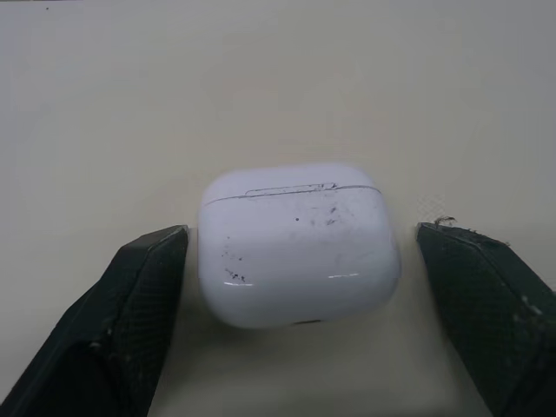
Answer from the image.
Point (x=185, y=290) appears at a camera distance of 94 millimeters.
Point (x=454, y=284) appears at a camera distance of 77 millimeters.
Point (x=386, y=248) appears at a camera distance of 79 millimeters.
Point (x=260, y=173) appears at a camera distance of 93 millimeters.
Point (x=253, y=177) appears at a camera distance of 90 millimeters.
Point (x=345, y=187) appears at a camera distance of 85 millimeters.
